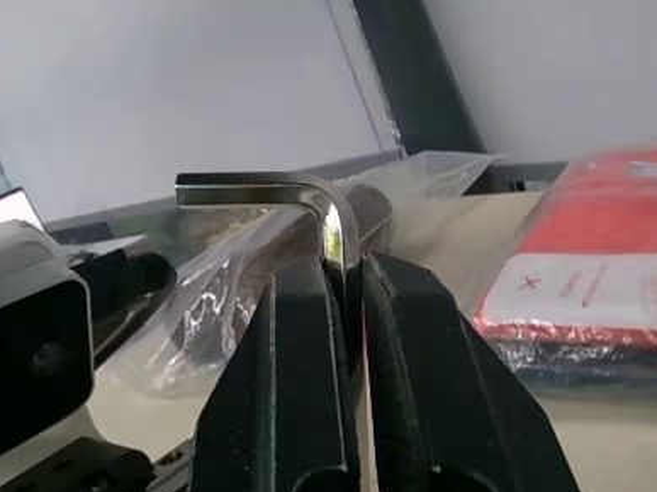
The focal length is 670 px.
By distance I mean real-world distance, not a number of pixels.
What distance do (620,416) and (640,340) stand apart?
0.132 feet

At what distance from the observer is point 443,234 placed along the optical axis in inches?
25.53

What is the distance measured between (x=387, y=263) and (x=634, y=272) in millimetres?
305

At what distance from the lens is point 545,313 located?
359mm

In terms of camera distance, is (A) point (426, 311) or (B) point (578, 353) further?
(B) point (578, 353)

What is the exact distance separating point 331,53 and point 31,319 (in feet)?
2.908

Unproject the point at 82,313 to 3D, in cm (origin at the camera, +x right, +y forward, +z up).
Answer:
(-5.6, 14.9, -1.5)

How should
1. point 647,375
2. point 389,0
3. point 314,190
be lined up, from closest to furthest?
point 314,190 → point 647,375 → point 389,0

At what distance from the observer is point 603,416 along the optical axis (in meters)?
0.343

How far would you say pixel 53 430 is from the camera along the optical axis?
16.1 centimetres

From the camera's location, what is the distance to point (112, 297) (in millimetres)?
175

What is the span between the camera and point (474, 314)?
0.389 metres

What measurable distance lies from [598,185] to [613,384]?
16.9 centimetres

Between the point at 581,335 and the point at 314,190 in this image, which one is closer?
the point at 314,190

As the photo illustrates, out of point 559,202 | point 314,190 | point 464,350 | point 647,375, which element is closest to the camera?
point 464,350

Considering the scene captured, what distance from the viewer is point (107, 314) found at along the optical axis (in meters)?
0.175

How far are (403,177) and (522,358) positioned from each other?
0.258m

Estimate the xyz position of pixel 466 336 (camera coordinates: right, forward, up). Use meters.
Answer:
(0.015, 0.075, -0.010)

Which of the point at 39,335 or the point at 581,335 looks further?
the point at 581,335

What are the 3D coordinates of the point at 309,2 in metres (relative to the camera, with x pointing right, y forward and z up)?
(-0.027, 0.936, 0.344)

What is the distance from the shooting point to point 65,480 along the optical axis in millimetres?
150

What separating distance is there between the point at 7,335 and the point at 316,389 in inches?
3.78

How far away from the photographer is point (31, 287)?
0.137 meters
